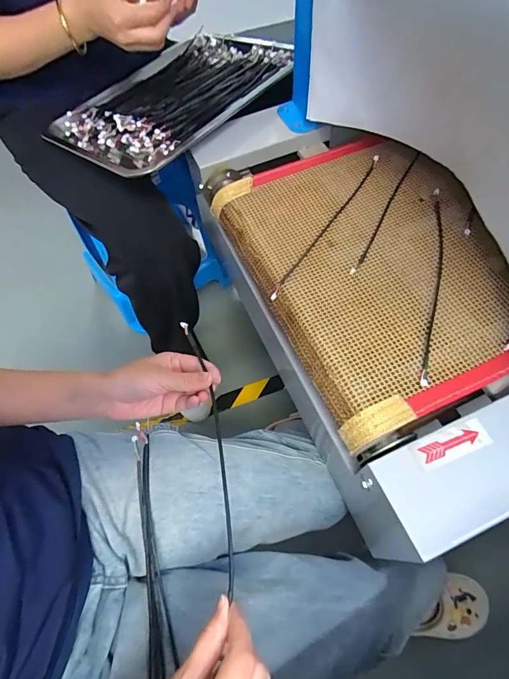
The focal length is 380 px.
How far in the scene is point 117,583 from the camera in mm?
388

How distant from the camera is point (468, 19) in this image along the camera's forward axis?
1.090ft

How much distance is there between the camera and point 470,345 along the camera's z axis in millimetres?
412

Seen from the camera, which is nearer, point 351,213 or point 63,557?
point 63,557

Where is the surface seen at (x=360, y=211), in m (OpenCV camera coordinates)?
(0.141, -0.170, 0.509)

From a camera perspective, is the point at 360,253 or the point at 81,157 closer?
the point at 360,253

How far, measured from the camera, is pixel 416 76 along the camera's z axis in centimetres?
43.4

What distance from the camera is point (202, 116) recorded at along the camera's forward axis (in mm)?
580

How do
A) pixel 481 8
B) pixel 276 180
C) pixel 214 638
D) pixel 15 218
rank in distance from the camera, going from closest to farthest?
pixel 214 638 < pixel 481 8 < pixel 276 180 < pixel 15 218

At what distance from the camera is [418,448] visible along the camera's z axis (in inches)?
13.90

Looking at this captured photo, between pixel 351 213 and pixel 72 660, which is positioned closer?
pixel 72 660

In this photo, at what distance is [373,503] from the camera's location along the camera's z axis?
0.506m

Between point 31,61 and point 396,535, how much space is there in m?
0.840

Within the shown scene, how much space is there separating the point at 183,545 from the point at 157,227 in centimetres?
43.3

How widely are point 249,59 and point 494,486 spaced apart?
28.74 inches

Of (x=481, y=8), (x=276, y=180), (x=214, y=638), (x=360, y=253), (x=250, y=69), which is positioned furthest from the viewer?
(x=250, y=69)

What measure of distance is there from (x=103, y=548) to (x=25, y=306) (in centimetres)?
223.0

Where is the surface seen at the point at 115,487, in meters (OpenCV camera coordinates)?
(-0.150, 0.159, 0.416)

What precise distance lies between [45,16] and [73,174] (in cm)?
20.5

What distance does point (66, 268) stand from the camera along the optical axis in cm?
216.3

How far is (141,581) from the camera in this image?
1.362 feet

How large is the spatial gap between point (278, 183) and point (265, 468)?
0.387 metres

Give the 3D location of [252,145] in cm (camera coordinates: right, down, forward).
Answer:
(-0.2, -29.4, 57.9)
